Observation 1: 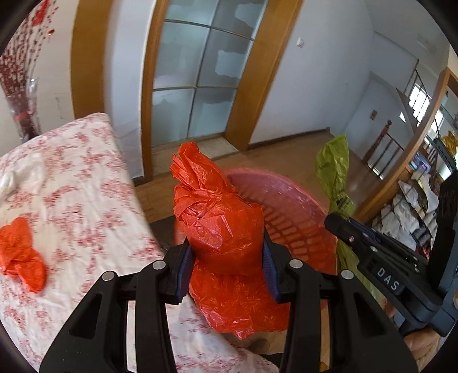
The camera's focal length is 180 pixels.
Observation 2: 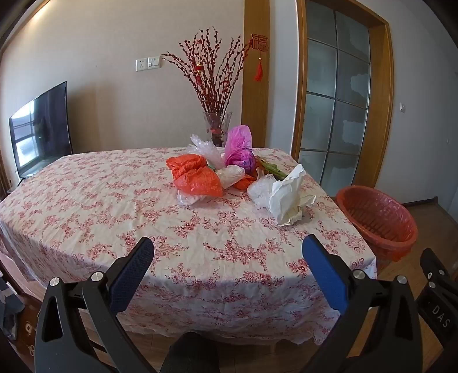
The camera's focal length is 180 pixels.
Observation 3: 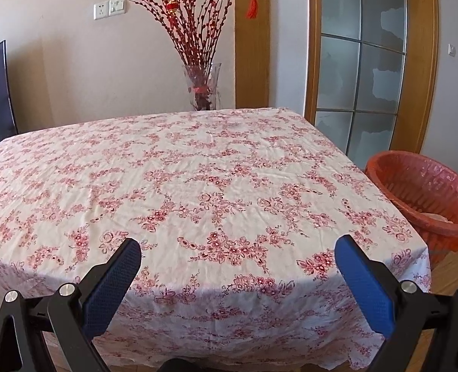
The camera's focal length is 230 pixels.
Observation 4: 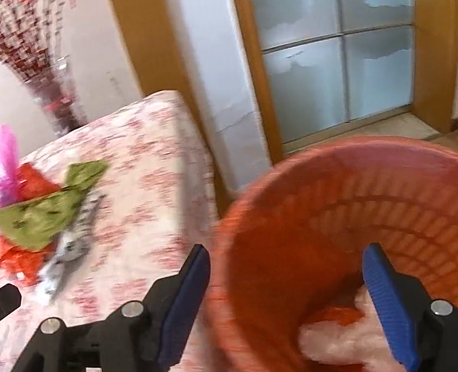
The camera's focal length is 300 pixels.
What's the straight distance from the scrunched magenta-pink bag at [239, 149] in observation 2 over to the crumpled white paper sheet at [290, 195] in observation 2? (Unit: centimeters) Around 20.2 cm.
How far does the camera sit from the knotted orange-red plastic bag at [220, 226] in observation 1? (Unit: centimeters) Around 9.5 cm.
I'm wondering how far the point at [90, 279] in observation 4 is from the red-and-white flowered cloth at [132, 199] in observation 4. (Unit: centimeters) Around 10.5 cm.
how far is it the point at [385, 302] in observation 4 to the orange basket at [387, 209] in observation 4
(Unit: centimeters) Around 28.9 cm.
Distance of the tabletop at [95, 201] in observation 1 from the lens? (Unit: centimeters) Around 19.5 cm.
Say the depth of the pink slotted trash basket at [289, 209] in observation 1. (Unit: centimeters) Around 36.9 cm.
